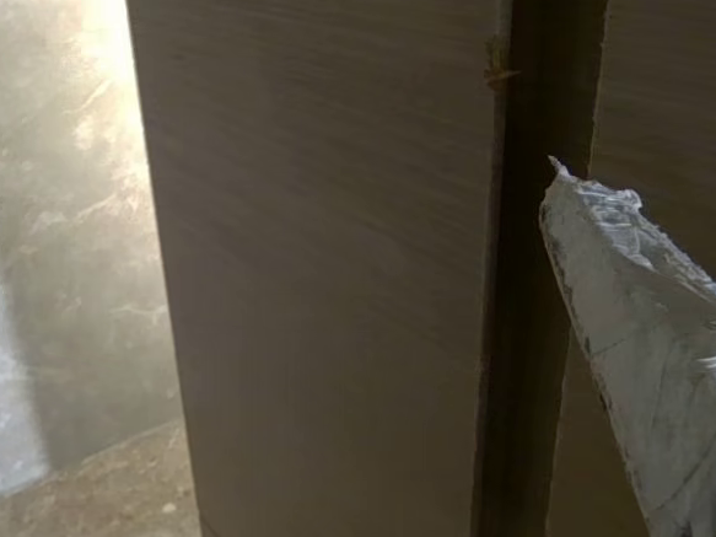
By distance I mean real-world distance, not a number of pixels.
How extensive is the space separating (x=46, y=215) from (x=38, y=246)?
0.029 metres

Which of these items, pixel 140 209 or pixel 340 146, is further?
pixel 140 209

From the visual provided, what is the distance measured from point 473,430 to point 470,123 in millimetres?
121

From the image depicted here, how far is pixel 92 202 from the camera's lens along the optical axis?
0.697 m

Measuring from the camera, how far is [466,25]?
0.254 m

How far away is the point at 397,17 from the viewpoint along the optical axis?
0.904 feet

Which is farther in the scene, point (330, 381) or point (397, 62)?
point (330, 381)

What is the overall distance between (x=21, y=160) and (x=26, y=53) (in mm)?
92

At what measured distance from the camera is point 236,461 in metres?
0.522

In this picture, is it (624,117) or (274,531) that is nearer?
(624,117)

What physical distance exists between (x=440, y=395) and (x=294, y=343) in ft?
0.348

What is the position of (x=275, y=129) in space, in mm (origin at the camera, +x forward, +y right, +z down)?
(357, -38, -63)

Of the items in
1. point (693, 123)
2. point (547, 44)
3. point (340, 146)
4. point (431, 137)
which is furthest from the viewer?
point (340, 146)

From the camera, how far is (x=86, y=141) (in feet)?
2.206

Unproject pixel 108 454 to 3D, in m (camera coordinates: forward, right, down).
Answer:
(0.798, -0.262, 0.196)

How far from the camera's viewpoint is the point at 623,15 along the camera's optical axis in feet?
0.702

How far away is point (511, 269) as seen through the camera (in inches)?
10.99

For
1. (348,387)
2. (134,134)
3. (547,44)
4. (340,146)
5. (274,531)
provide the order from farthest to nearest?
(134,134) → (274,531) → (348,387) → (340,146) → (547,44)

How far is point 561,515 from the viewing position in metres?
0.293

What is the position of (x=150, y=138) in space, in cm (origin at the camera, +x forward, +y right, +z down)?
(46.6, -12.7, -8.0)

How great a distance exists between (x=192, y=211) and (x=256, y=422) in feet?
0.436

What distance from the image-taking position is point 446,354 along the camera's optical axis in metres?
0.316

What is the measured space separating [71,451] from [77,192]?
0.920ft
